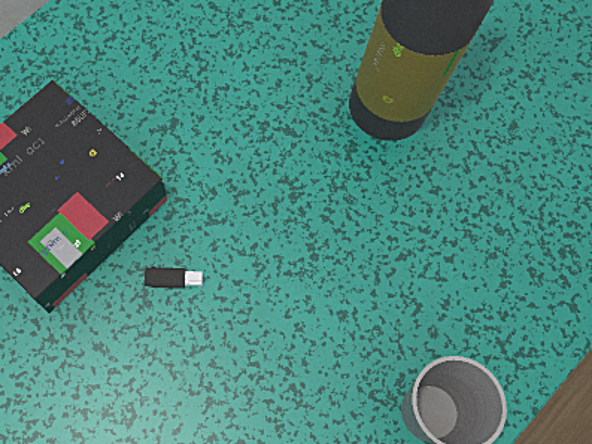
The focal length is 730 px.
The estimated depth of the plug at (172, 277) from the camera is 63.0 cm.
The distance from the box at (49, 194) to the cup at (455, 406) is 38.3 cm.
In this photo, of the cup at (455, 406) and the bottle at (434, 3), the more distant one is the cup.
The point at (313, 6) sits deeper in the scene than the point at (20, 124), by 13.5 cm.
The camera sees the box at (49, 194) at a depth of 59.9 cm.
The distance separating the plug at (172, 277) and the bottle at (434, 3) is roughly 30.7 cm.
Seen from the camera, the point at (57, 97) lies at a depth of 63.0 cm.
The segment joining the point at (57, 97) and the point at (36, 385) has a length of 25.2 cm.
